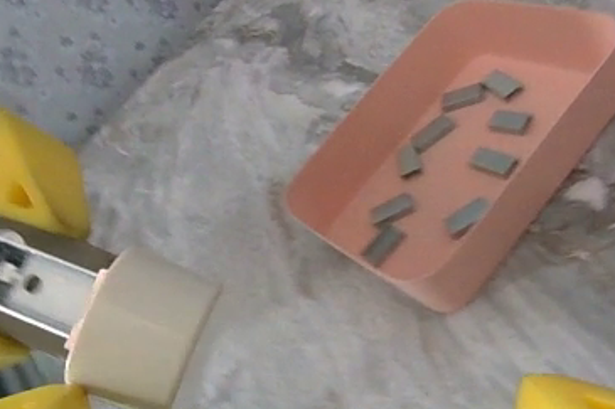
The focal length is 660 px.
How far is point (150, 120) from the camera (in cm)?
67.1
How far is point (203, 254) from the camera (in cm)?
47.8
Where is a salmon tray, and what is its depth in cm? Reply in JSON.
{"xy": [580, 120], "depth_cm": 32.9}
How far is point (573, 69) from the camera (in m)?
0.384
